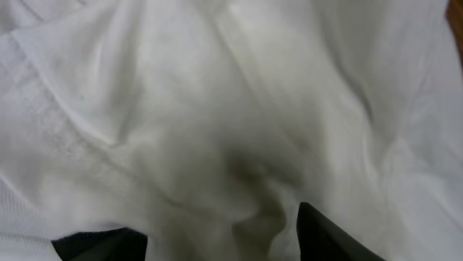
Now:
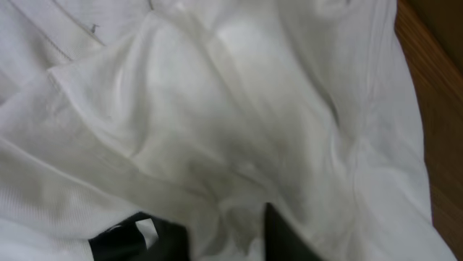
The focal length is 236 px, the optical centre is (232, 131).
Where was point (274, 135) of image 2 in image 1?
[290, 135]
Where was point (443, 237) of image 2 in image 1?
out of view
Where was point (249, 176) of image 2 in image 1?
[262, 181]
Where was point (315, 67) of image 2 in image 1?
[336, 57]
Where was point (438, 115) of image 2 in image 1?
out of view
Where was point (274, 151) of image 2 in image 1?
[289, 153]
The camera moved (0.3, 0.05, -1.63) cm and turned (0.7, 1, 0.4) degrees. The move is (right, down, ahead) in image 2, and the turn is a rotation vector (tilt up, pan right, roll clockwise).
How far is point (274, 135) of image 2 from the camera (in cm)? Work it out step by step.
Same point in image 1: (290, 135)
Lens distortion: small
Without the rotation = (290, 135) rotated by (-0.7, -1, -0.4) degrees = (286, 137)
Parallax in x = 286 - 274 = 12 px
Pixels from centre = 286 - 232 = 54 px
Depth = (focal length * move right - pixels from centre * move ahead) / parallax = (236 * 0.3 - 54 * (-1.63)) / 12 = (70.8 - (-88.02)) / 12 = 158.82 / 12 = 13.2 cm
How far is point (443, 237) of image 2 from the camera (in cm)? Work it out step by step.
Same point in image 1: out of view, so can't triangulate
Estimated depth: about 21.5 cm
